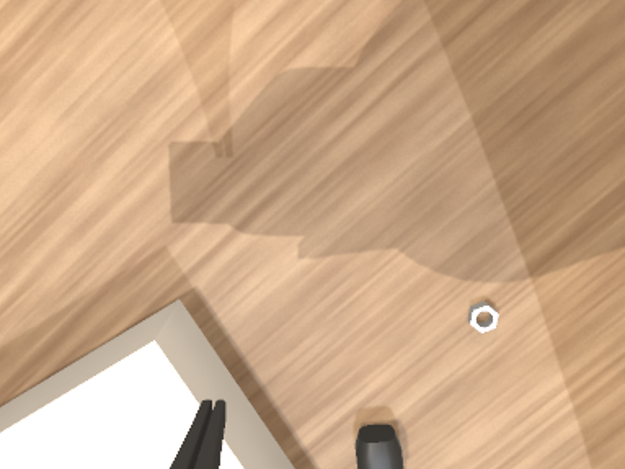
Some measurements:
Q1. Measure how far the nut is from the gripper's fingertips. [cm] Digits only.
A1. 13.0

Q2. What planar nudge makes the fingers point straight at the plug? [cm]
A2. 5.2 right, then 6.3 down

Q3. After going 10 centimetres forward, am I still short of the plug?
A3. Nope.

